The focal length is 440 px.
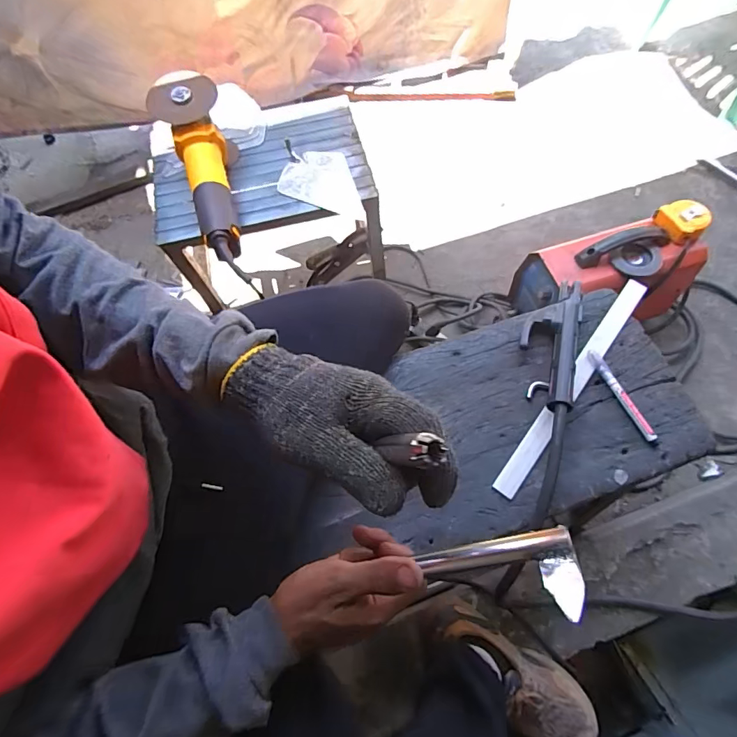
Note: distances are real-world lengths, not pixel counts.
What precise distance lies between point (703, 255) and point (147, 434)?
98.0cm

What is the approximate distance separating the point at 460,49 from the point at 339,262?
3.336 ft

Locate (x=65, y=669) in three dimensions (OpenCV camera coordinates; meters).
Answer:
(-0.193, 0.193, 0.294)

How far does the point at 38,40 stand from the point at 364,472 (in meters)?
1.318

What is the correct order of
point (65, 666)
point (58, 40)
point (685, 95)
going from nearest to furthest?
point (65, 666)
point (58, 40)
point (685, 95)

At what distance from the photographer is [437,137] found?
1.430 metres

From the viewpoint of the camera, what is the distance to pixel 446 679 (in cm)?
52.4

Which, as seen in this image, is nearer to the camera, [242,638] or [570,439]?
[242,638]

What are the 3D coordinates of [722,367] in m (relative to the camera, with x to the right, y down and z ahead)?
(0.797, -0.001, 0.951)

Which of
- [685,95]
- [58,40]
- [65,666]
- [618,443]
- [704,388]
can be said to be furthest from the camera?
[685,95]

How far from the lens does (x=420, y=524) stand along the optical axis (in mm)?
495

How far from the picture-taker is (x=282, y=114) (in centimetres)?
79.5

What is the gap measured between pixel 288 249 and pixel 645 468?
945 mm

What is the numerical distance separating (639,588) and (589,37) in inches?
66.29

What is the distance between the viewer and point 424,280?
3.600 ft

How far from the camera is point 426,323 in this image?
101.8cm

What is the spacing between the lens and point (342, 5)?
4.085 feet

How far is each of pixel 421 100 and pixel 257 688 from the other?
5.061 feet

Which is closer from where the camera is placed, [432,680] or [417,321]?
[432,680]

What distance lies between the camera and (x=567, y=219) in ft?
3.770

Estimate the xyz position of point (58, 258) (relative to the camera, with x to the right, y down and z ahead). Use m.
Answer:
(-0.211, -0.075, 0.316)

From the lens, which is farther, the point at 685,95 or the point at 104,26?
the point at 685,95

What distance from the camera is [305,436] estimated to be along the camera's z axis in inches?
11.09
